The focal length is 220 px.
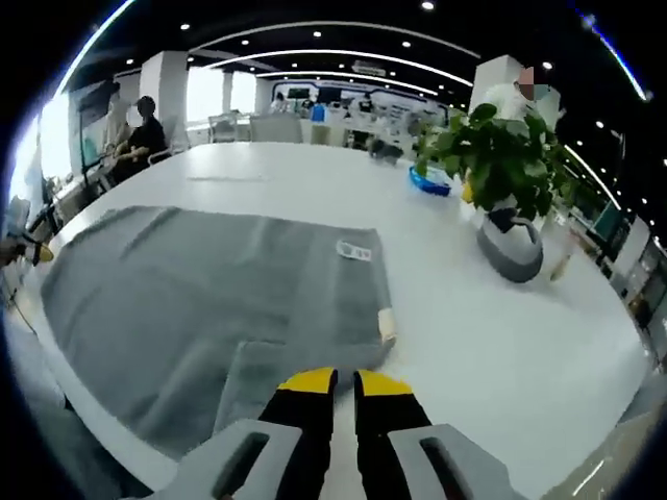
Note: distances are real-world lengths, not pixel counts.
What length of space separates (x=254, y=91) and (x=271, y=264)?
638.3 cm

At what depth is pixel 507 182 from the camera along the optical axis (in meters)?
0.300

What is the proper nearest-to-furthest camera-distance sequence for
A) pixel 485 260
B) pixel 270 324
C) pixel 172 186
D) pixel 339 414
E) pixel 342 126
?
pixel 339 414, pixel 270 324, pixel 485 260, pixel 172 186, pixel 342 126

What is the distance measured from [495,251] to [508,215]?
3.91 inches

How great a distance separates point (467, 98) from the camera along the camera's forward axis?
3.770 metres

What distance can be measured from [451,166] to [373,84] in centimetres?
600.7

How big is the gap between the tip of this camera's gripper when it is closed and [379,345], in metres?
0.073

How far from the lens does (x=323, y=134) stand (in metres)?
2.820

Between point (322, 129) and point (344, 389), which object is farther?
point (322, 129)

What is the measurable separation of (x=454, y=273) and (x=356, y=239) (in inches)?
6.17

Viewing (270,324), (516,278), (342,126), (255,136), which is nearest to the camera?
(270,324)

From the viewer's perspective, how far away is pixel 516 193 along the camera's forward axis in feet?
0.997

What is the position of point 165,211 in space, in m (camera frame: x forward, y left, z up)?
(0.314, 0.338, 0.103)

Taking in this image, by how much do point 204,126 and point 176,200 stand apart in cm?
286.8

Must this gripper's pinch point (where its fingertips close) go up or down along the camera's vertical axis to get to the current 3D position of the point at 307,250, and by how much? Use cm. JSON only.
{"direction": "up", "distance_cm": 7.6}

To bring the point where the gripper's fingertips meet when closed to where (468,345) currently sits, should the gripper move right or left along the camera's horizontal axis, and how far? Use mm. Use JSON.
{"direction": "right", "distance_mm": 127}

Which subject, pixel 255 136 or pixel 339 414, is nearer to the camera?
pixel 339 414

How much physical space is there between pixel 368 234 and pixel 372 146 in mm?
663

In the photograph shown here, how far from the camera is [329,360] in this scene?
0.175m

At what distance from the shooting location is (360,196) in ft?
1.539

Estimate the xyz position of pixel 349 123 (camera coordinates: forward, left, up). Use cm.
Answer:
(257.3, -11.3, 195.6)

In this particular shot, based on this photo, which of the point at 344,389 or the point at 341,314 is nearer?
the point at 344,389

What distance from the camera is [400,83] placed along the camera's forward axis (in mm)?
4218

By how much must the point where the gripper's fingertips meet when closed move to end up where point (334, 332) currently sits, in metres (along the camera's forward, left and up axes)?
(0.071, 0.018, -0.007)

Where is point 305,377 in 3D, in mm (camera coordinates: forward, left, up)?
(94, 17, -53)

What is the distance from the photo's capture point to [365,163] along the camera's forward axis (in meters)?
0.755

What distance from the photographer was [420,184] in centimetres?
58.9
